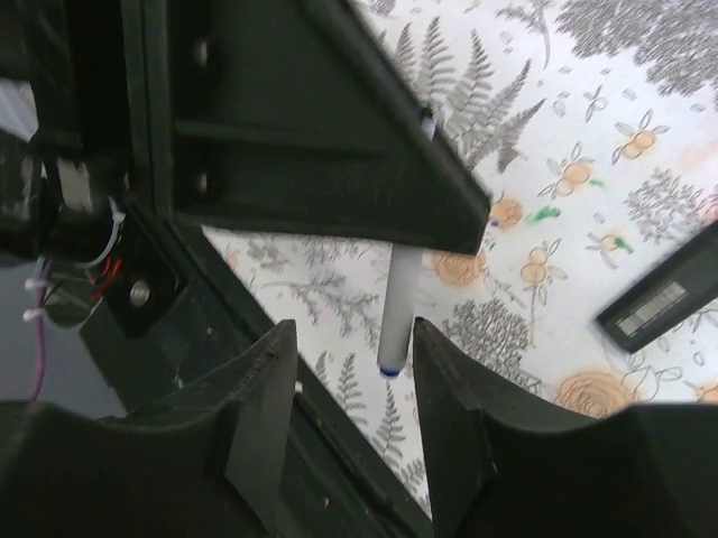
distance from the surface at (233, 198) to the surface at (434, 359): 6.8 cm
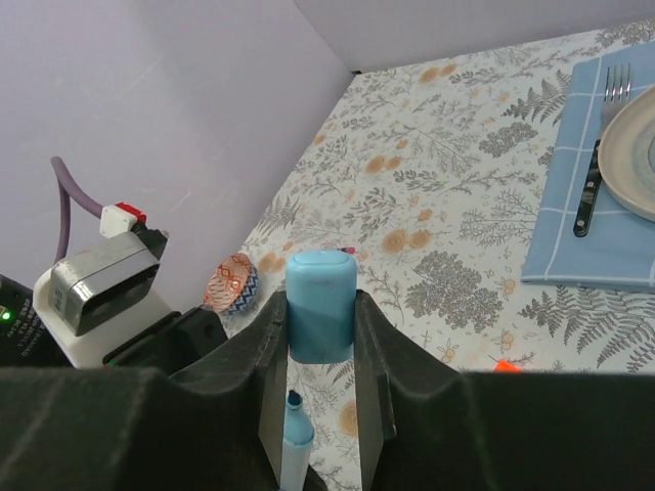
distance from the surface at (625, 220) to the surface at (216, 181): 68.5 cm
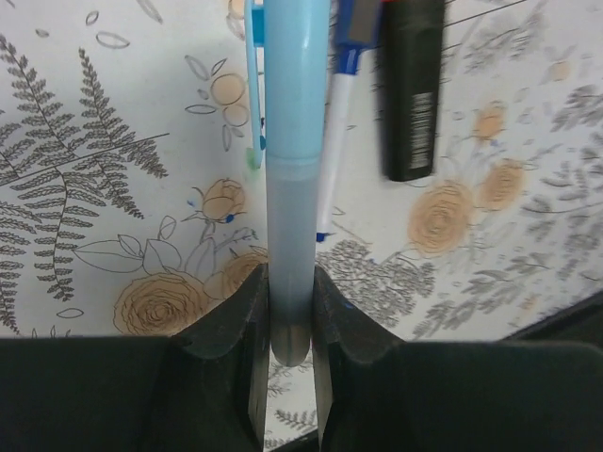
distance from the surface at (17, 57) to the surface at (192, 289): 10.3 cm
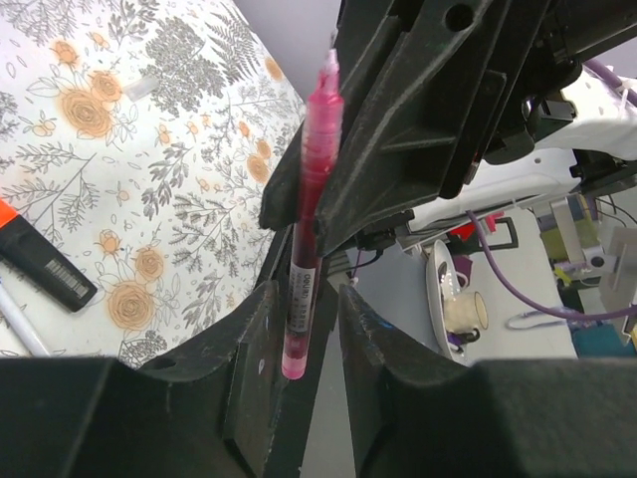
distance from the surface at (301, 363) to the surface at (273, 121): 49.5 cm
